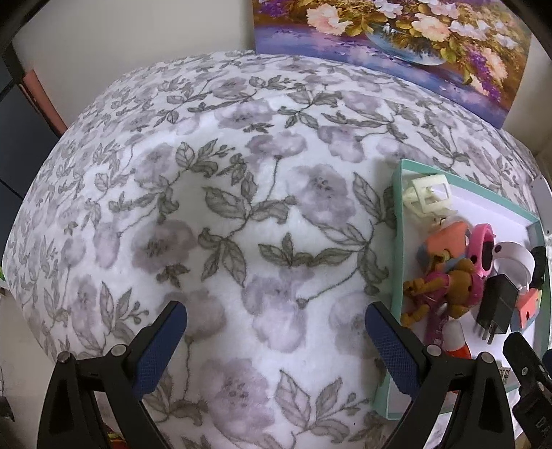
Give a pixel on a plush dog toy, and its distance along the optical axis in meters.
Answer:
(456,286), 0.125 meters

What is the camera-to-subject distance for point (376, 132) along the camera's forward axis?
0.246 metres

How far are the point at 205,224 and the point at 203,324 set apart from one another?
0.300ft

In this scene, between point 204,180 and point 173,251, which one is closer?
point 173,251

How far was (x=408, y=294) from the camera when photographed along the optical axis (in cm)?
15.6

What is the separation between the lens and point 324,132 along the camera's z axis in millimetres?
247

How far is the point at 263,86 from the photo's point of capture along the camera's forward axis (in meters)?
0.308

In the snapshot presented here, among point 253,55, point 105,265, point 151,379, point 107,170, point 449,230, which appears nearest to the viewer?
point 151,379

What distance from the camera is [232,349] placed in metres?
0.153

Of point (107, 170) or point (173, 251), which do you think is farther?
point (107, 170)

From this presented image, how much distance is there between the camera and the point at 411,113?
0.260 metres

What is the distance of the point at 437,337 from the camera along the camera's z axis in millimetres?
130

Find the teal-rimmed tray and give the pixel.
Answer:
[396, 224]

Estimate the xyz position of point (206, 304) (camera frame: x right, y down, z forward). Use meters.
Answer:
(-0.058, 0.066, 0.170)

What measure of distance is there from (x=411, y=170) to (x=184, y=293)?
25.0cm

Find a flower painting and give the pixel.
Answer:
[395, 40]

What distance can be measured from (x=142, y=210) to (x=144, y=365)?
0.654 feet

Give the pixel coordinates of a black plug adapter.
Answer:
(497,304)

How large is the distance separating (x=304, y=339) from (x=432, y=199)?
7.02 inches

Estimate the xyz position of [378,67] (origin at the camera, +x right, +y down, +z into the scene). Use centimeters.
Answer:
(20.5, -32.0, 32.9)

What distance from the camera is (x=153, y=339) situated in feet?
0.227
